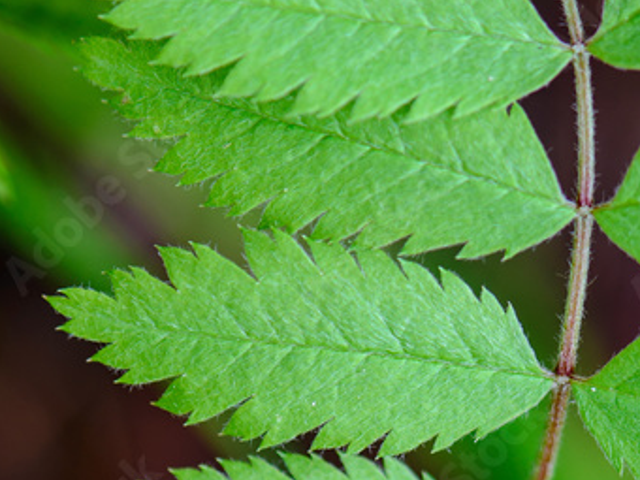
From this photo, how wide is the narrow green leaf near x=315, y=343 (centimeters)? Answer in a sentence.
I'd say 1.4 centimeters.
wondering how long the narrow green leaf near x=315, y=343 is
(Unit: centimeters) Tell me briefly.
3.6 centimeters end to end.
